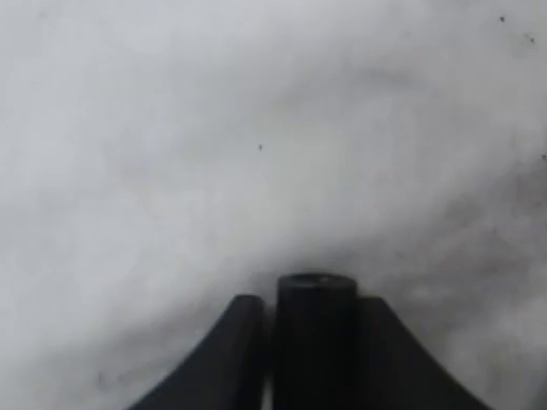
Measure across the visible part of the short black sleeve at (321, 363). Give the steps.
Physical size ≈ 1.7 cm
Endpoints: (272, 361), (355, 365)
Apparent size = √((355 − 272)² + (365 − 361)²) = 83 px
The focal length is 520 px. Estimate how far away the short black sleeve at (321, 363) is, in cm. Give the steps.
Distance = focal length × physical size ÷ apparent size = 520 × 1.7 ÷ 83 = 10.7 cm
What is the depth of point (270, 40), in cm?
11.9
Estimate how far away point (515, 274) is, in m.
0.119
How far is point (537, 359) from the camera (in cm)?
11.9
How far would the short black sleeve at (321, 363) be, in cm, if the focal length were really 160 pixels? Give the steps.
Distance = focal length × physical size ÷ apparent size = 160 × 1.7 ÷ 83 = 3.3 cm
